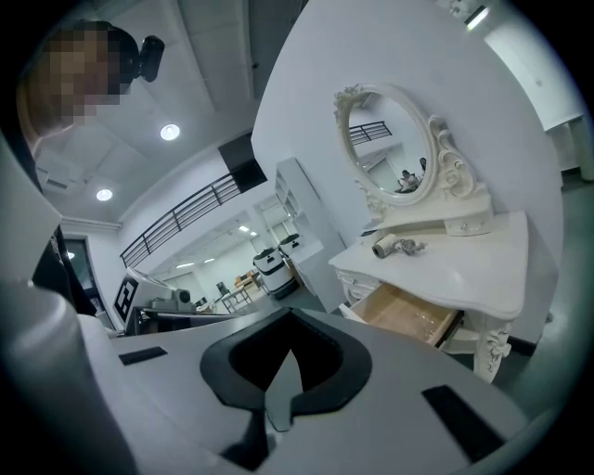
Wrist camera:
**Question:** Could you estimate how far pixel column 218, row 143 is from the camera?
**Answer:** 3.644 metres

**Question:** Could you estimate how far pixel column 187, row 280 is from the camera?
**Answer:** 4.831 metres

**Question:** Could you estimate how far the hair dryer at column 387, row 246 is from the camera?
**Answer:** 0.571 metres

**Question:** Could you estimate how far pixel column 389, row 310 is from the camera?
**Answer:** 0.457 metres

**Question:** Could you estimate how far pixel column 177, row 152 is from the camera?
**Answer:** 3.064 metres

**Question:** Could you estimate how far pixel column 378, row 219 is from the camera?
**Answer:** 0.877 metres

